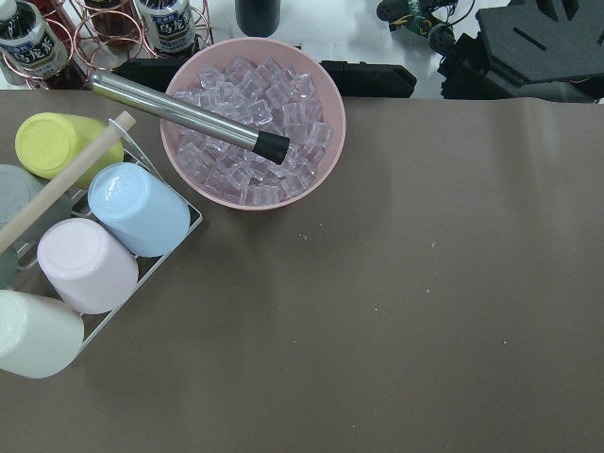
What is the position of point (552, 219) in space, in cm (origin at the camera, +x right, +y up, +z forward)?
(33.4, 1.3, 58.5)

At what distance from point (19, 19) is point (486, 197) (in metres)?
0.600

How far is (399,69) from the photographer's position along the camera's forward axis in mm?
558

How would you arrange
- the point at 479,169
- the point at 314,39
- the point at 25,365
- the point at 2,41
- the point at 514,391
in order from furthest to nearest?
the point at 314,39, the point at 479,169, the point at 514,391, the point at 2,41, the point at 25,365

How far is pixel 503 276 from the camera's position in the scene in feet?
1.848

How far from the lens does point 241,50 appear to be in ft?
1.673

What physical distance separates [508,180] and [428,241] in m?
0.142

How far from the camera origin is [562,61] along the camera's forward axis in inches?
24.13

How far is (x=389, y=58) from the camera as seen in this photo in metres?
0.731

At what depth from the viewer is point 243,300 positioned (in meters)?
0.530

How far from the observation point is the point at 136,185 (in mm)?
383

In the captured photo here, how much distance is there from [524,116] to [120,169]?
0.531 metres

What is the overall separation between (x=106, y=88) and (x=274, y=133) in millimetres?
182

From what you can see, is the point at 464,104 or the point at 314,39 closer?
the point at 464,104

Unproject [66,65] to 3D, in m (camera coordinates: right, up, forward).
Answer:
(-0.306, 0.212, 0.568)

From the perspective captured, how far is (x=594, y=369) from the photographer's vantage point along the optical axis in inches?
21.62

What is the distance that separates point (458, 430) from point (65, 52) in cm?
67.5

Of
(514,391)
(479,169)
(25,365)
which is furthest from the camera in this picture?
(479,169)

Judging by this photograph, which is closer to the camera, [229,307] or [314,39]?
[229,307]

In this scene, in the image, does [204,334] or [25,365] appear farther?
[204,334]

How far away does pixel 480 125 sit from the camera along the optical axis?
603mm

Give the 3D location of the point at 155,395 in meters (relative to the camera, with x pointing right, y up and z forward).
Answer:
(-0.167, -0.190, 0.499)

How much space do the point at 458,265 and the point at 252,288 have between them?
26.2 centimetres
